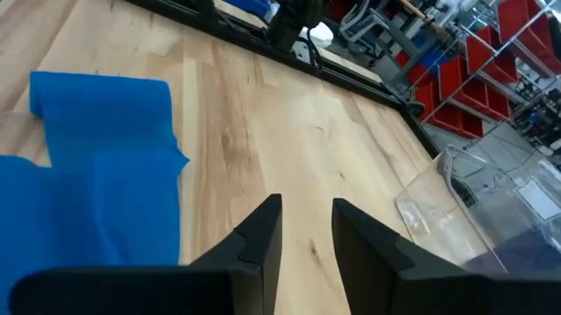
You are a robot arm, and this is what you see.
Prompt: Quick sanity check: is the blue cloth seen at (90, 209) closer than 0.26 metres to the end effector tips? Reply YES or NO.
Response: YES.

